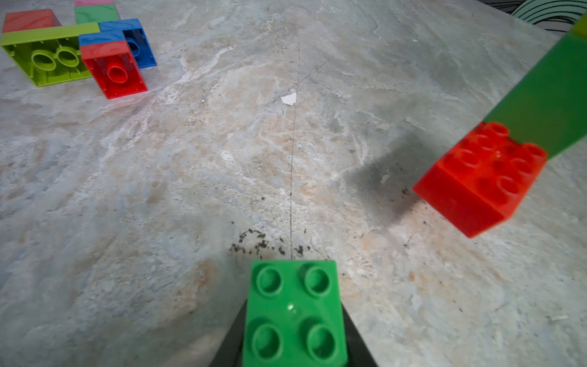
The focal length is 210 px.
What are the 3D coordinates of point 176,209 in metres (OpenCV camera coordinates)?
(-0.073, 0.015, 0.130)

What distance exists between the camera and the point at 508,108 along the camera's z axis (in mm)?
101

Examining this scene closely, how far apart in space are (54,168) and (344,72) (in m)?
0.268

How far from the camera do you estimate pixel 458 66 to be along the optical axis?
285mm

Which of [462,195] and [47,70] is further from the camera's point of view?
[47,70]

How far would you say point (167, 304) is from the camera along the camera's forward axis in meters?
0.101

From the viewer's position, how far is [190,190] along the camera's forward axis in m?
0.138

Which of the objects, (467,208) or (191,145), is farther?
(191,145)

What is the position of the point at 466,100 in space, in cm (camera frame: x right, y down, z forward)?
(19.5, -8.7, 23.8)

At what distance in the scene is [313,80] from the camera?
0.750 ft

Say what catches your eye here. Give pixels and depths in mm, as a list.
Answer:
- dark green four-stud lego brick (293,313): 64 mm

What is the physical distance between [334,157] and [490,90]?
9.40 inches

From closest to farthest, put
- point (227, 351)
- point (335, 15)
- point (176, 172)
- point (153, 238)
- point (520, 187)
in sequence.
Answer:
point (227, 351) < point (520, 187) < point (153, 238) < point (176, 172) < point (335, 15)

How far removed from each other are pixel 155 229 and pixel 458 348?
0.570 feet

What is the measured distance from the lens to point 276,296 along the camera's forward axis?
6.6 centimetres

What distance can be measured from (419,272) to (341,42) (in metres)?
0.285

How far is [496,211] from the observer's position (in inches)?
3.20

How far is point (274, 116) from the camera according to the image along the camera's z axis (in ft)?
0.619
